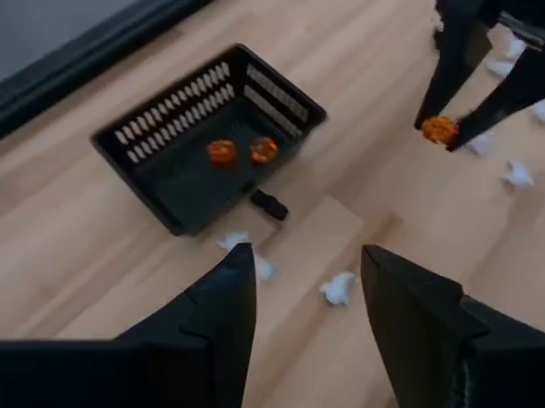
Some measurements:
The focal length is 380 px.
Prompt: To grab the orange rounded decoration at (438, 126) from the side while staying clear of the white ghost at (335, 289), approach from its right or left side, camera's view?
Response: Right

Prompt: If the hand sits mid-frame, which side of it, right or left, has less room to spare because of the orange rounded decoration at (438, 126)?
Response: Right

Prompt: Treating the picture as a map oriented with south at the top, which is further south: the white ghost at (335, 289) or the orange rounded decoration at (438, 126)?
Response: The orange rounded decoration

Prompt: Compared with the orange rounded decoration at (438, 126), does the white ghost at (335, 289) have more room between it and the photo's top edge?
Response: Yes

